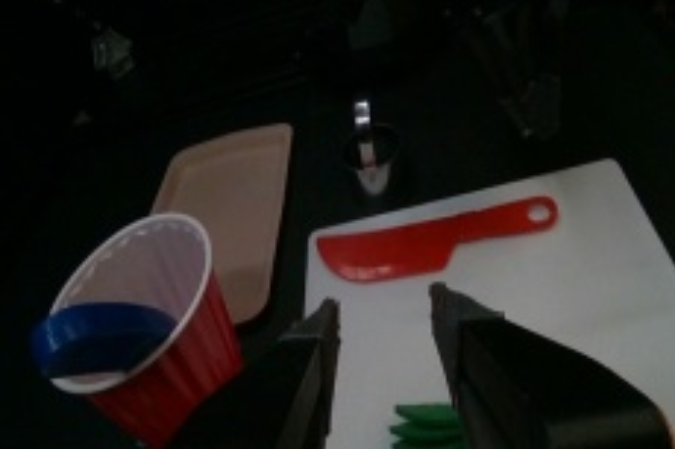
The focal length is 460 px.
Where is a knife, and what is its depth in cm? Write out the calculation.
Location: (427, 247)
Opposite edges: (436, 221), (444, 264)
Size in the image = √((444 − 436)² + (264 − 221)²) = 44 px
Real size ≈ 3.9 cm
Depth = focal length × real size ÷ size in the image = 460 × 3.9 ÷ 44 = 40.8 cm
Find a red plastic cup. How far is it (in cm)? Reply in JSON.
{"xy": [162, 262], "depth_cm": 37.0}
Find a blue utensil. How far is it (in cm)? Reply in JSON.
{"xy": [86, 338], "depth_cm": 22.3}
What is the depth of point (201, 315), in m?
0.30
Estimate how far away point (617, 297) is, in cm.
35.1
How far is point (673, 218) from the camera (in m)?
0.39
